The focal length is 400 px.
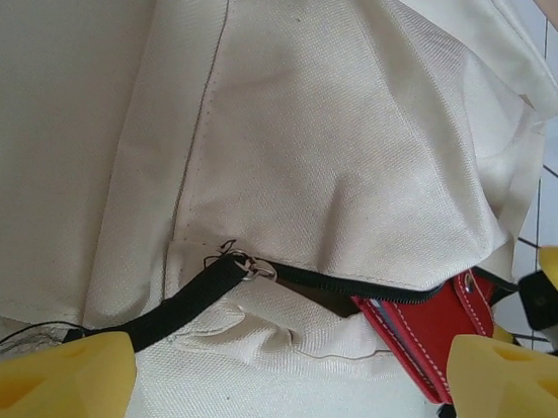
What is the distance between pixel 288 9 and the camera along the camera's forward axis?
15.2 centimetres

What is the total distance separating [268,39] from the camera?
5.91 inches

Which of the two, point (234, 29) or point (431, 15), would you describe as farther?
point (431, 15)

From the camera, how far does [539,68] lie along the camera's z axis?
27.1 centimetres

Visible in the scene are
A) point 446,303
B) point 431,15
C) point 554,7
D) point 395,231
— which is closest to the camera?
point 395,231

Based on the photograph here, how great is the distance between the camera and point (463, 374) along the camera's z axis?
0.285 feet

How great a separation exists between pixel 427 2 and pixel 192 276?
0.665ft

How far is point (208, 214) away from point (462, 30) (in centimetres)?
20.7

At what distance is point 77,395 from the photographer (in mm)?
73

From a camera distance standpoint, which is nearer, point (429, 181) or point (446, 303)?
point (429, 181)

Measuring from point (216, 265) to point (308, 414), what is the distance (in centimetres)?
10.3

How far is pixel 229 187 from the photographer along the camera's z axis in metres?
0.144

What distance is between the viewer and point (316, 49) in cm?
15.2

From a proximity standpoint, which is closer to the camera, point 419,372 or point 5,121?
point 5,121

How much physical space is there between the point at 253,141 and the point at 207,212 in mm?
31

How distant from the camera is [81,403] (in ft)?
0.243

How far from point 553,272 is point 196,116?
164 mm

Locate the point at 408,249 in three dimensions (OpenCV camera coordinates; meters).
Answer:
(0.052, 0.016, 0.159)

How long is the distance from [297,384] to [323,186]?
9.1cm

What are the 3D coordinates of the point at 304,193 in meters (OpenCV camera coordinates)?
(0.009, -0.006, 0.146)

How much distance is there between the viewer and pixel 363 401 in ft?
0.677

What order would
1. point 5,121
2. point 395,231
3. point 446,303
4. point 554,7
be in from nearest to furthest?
point 5,121, point 395,231, point 446,303, point 554,7

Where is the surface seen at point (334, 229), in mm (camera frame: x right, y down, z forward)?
(20, 7, 146)
